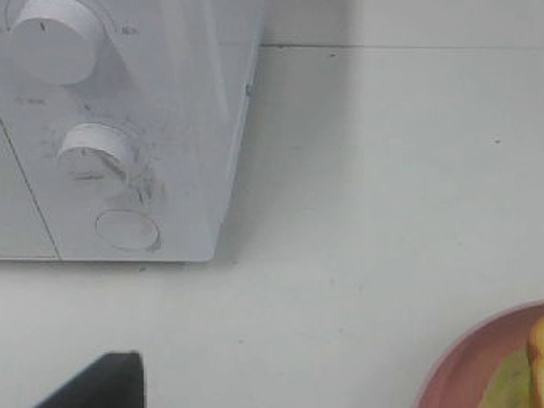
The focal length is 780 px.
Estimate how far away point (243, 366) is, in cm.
44.6
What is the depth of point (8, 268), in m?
0.492
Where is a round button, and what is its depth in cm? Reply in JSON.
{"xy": [57, 38], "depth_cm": 33.8}
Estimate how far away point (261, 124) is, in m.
0.589
